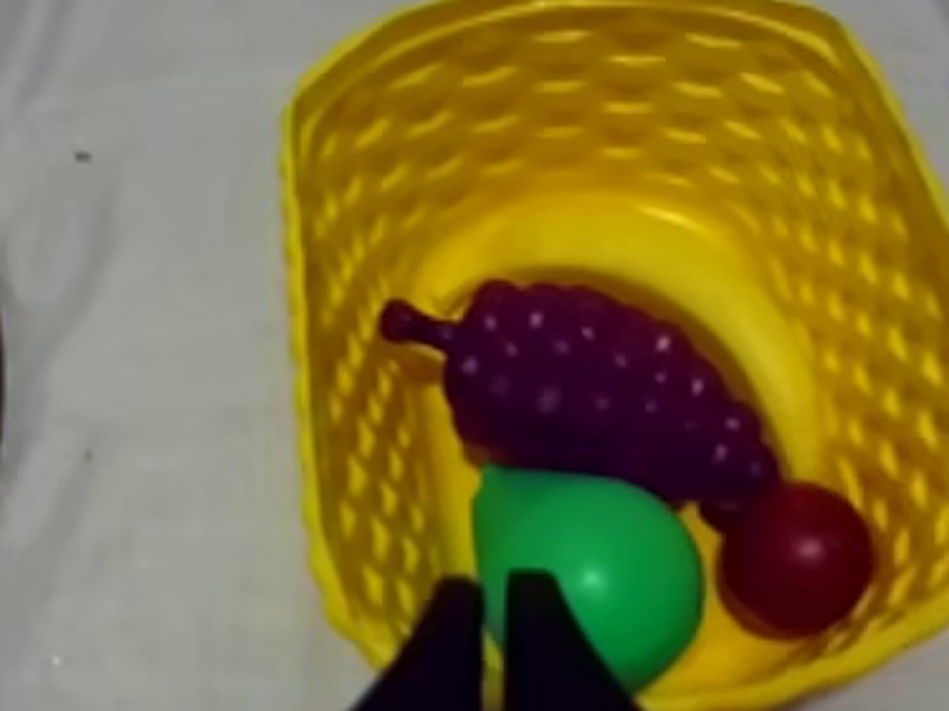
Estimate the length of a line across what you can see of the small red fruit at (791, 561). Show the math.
Real size ≈ 4.6 cm
Edges: (725, 593), (867, 526)
Apparent size = √((867 − 725)² + (593 − 526)²) = 157 px
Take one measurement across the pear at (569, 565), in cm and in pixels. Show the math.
Real size ≈ 6.9 cm
Edges: (475, 531), (701, 613)
Apparent size = √((701 − 475)² + (613 − 531)²) = 240 px
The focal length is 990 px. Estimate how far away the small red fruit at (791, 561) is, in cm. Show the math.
Depth = focal length × real size / apparent size = 990 × 4.6 / 157 = 29.0 cm
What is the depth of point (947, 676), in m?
0.289
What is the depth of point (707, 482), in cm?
28.5
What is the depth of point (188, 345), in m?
0.351
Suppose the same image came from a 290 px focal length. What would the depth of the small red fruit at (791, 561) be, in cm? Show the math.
Depth = focal length × real size / apparent size = 290 × 4.6 / 157 = 8.5 cm
